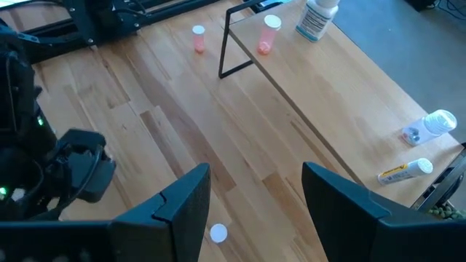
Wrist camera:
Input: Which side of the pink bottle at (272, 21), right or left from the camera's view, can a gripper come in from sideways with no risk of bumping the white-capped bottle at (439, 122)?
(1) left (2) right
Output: 1
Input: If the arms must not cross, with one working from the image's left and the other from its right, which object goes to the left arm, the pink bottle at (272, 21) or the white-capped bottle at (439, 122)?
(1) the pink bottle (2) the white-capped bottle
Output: 1
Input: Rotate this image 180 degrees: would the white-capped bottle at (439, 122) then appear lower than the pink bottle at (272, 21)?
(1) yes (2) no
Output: 2
